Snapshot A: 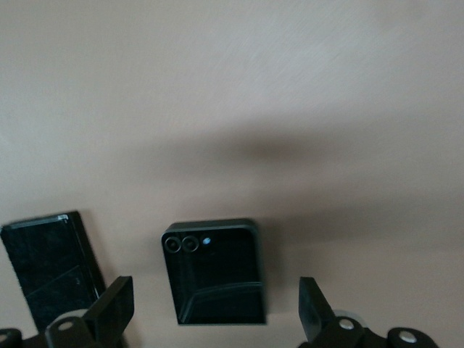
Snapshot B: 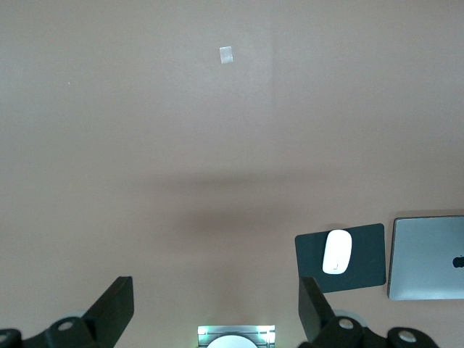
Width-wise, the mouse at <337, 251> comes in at 0.06 m.
